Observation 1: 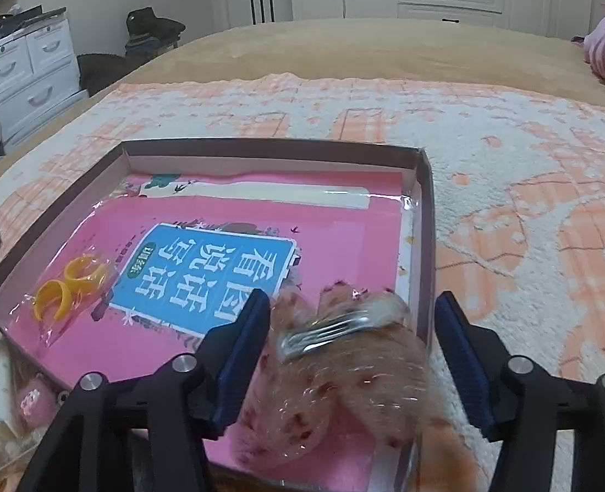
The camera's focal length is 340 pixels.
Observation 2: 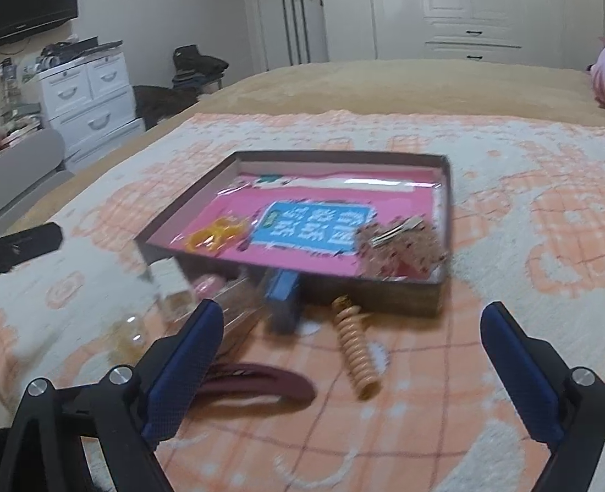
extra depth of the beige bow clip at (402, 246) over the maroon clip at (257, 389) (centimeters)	5.6
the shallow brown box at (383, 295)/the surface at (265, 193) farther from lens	surface at (265, 193)
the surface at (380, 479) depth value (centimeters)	14.9
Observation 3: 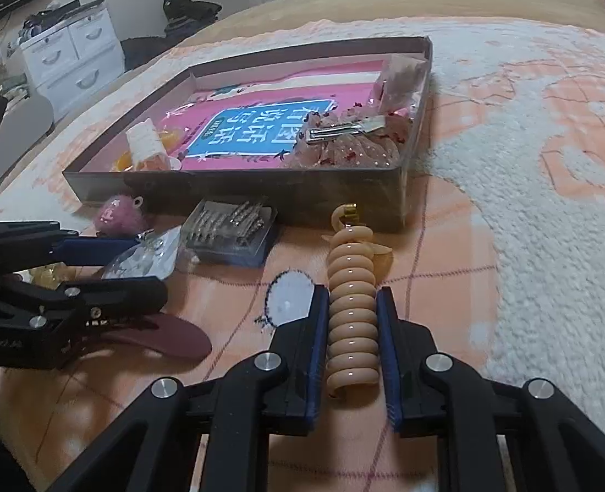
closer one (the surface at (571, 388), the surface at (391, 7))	surface at (571, 388)
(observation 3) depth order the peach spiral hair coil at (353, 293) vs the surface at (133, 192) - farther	surface at (133, 192)
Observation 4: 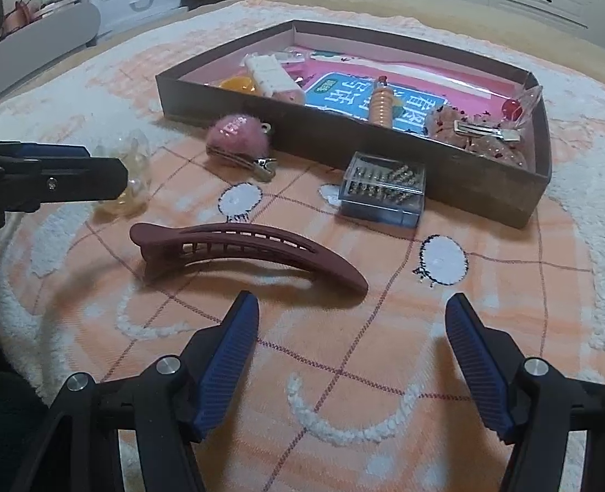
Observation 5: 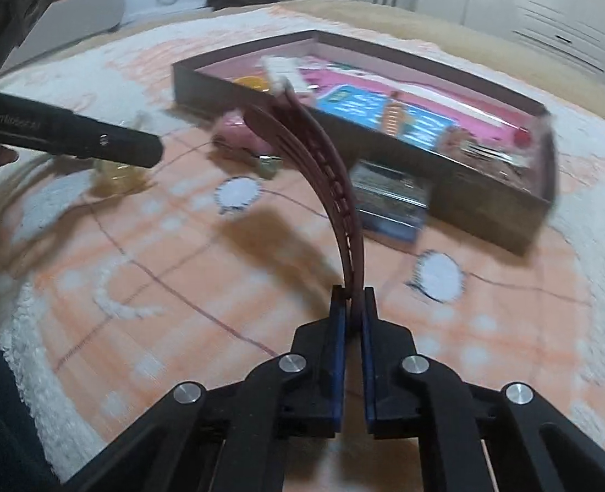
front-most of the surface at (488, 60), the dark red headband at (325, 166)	dark red headband at (325, 166)
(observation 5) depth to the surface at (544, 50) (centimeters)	170.3
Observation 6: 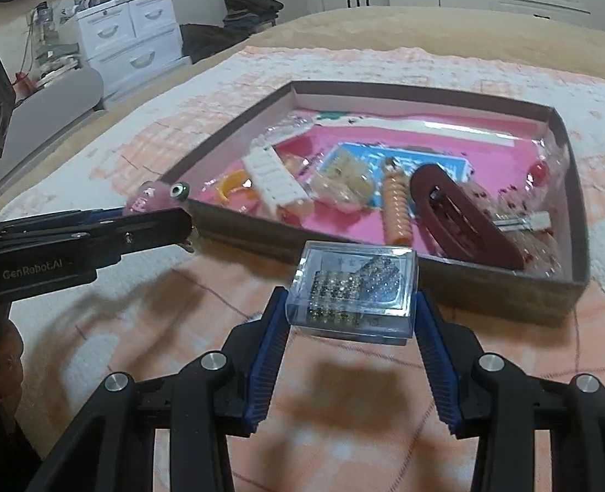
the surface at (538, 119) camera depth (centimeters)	25.5
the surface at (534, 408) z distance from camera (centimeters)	5.8
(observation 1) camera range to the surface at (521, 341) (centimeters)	14.6
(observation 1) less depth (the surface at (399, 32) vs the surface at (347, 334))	surface at (347, 334)
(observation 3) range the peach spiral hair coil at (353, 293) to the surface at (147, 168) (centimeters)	18.0
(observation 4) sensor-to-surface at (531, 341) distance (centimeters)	11.6
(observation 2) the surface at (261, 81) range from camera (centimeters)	132.5
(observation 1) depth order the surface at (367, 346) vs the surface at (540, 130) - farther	surface at (540, 130)
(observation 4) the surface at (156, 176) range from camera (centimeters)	20.3
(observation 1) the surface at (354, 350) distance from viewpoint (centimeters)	12.3
